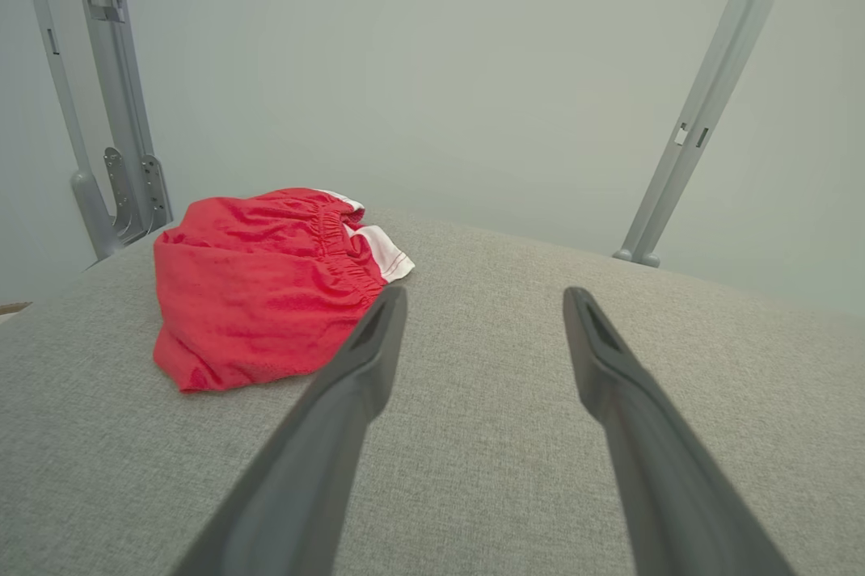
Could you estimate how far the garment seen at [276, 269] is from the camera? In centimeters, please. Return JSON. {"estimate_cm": 24.6}
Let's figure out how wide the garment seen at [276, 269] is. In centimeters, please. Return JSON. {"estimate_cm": 16.6}
